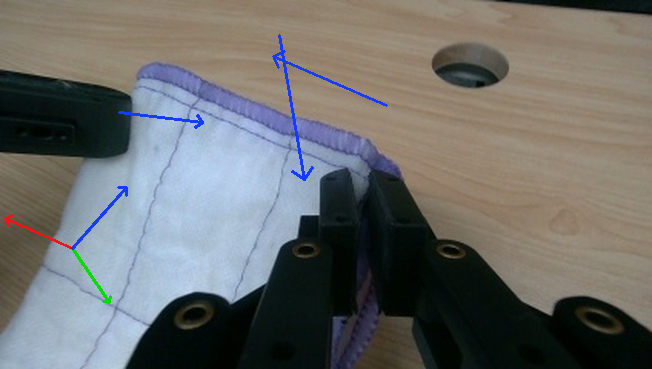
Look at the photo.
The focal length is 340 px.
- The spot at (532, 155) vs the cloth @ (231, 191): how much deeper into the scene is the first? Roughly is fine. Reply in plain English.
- The camera's distance to the spot at (532, 155) is greater than its distance to the cloth @ (231, 191) by 3 inches.
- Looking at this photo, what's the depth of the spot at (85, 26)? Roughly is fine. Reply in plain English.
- The estimated depth of the spot at (85, 26) from the camera is 13 inches.
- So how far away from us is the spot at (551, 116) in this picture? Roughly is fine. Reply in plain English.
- The z-distance from the camera to the spot at (551, 116) is 8 inches.
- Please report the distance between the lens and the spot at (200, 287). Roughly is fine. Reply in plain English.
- The depth at the spot at (200, 287) is 4 inches.
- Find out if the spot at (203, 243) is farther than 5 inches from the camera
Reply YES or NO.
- NO
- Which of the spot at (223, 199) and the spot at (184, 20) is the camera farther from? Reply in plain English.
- Of the spot at (223, 199) and the spot at (184, 20), the camera is farther from the spot at (184, 20).
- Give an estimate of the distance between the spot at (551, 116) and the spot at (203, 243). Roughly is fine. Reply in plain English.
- The distance from the spot at (551, 116) to the spot at (203, 243) is 8 inches.
